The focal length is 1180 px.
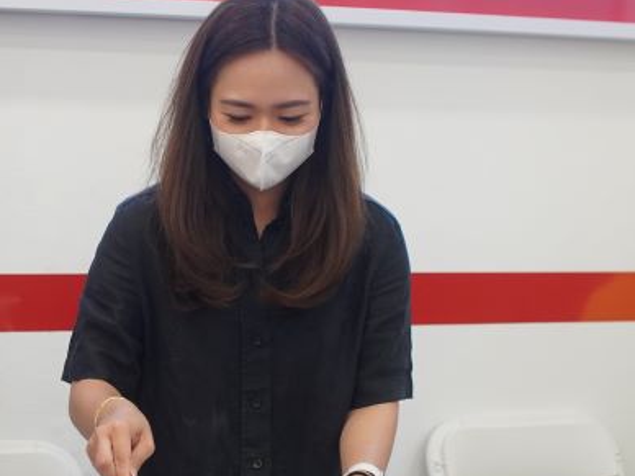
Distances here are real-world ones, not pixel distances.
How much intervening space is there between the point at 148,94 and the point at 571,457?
62.4 inches

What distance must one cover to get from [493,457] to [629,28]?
4.15 feet

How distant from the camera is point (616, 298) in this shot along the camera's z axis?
357 centimetres

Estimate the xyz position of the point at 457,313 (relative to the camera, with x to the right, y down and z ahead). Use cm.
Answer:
(39, 21, 338)

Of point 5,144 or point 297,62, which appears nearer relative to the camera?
point 297,62

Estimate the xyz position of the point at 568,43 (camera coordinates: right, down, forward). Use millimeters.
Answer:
(705, -550, 3443)

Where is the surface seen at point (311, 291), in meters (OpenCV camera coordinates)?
(-0.01, 0.09, 1.96)

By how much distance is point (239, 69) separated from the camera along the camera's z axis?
1.87 meters

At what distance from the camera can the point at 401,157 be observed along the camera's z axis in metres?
3.30

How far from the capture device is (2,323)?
2.96 meters

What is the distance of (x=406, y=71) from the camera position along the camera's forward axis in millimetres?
3274

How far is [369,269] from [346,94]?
0.31m

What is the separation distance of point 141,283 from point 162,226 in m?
0.10

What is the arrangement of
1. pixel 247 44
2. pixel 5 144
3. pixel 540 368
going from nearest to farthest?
pixel 247 44 < pixel 5 144 < pixel 540 368

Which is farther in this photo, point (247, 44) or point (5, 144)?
point (5, 144)

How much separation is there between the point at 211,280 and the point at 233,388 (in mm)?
189

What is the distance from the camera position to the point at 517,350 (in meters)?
3.46

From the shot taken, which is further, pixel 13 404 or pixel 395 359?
pixel 13 404

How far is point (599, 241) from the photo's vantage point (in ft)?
11.6

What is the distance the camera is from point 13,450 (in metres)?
2.91

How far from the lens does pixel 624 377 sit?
3.61 metres

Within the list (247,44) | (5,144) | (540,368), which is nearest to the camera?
(247,44)

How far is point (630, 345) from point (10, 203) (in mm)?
1873
